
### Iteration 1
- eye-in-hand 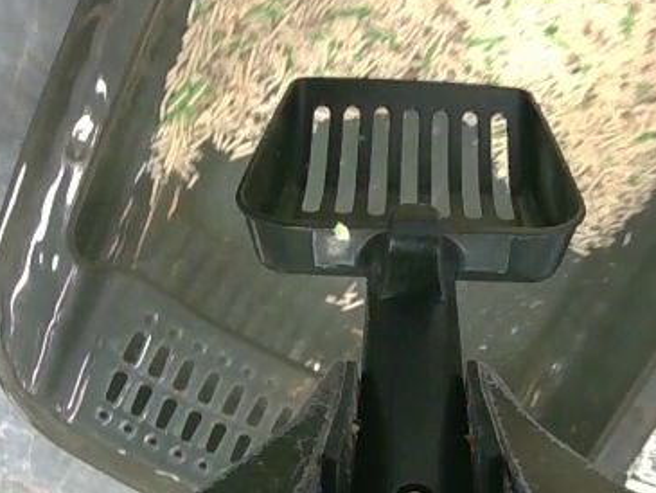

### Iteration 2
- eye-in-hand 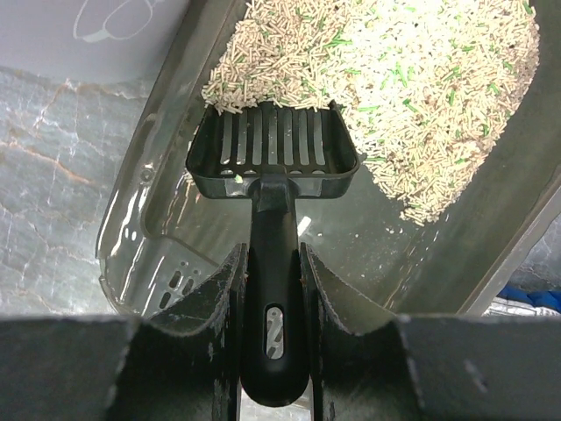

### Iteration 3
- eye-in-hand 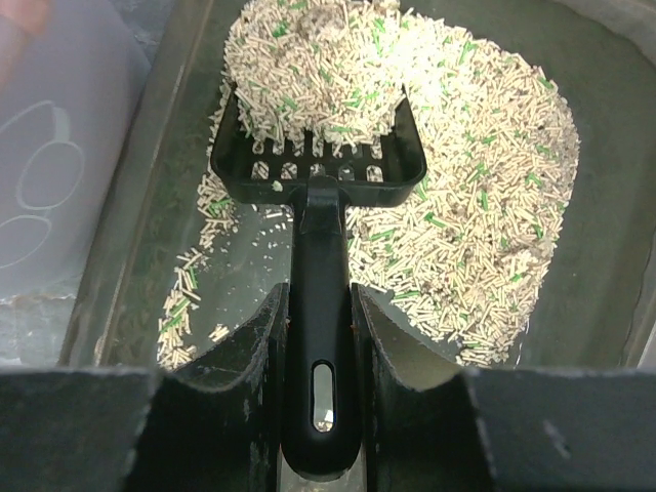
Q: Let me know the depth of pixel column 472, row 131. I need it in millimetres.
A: About 242 millimetres from the camera.
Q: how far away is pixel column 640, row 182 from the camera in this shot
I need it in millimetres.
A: 244 millimetres.
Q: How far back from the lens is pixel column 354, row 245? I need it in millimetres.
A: Somewhere near 244 millimetres.
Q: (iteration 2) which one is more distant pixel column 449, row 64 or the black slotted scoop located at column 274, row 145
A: That's pixel column 449, row 64.
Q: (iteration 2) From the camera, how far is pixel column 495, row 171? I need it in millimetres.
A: Pixel column 495, row 171 sits about 277 millimetres away.
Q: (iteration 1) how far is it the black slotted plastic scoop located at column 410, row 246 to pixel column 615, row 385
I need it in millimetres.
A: They're about 150 millimetres apart.
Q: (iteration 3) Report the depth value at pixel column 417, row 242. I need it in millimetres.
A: That's 245 millimetres.
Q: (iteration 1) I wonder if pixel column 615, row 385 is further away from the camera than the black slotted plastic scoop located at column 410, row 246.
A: Yes.
